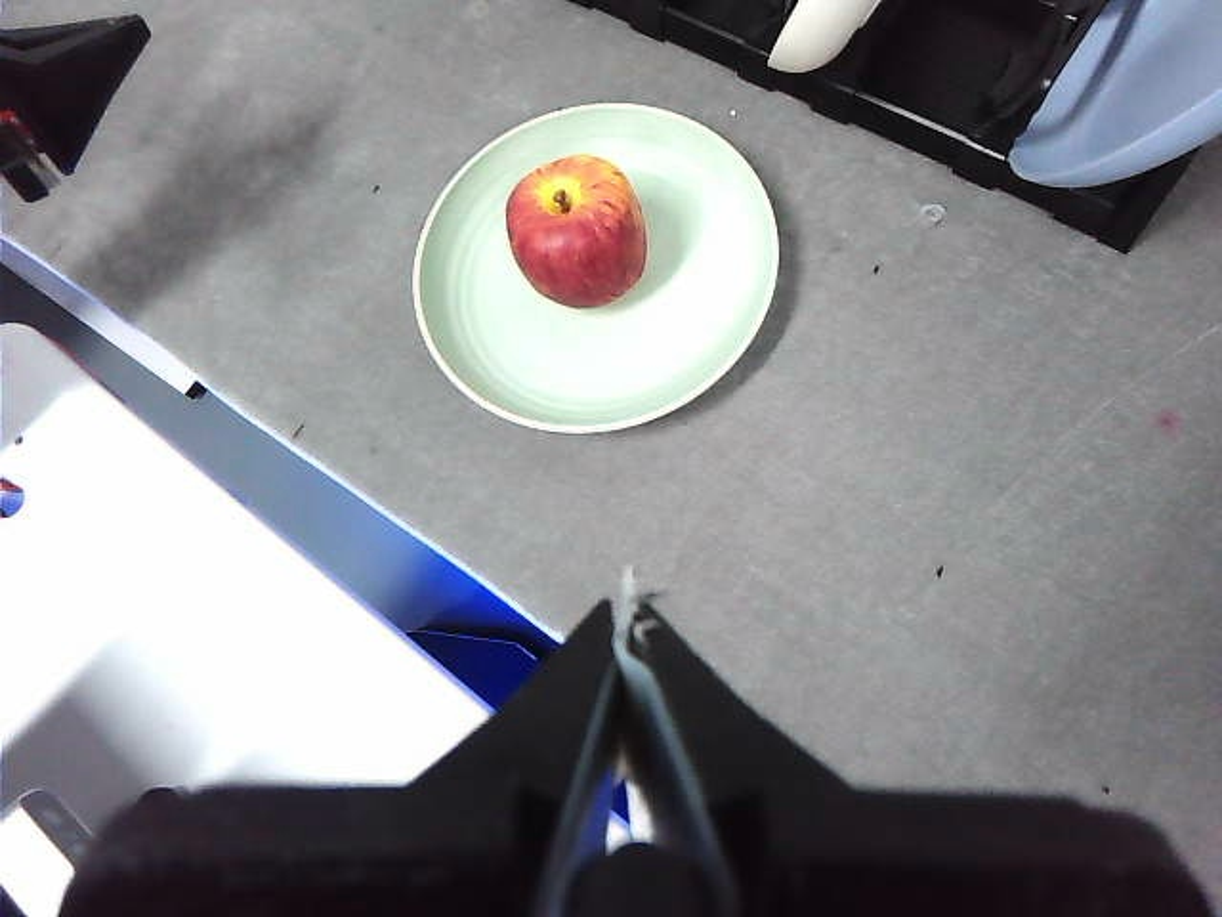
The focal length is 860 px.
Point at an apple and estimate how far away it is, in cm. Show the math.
Position in the image: (577, 232)
Edge pixels: (553, 160), (602, 305)
Span in the image = sqrt((602 - 553)^2 + (305 - 160)^2) = 153 px
Physical span ≈ 7.6 cm
Distance = focal length * physical span / span in the image = 860 * 7.6 / 153 = 42.7 cm
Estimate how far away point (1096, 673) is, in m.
0.388
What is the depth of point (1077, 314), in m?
0.441
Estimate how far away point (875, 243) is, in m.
0.470
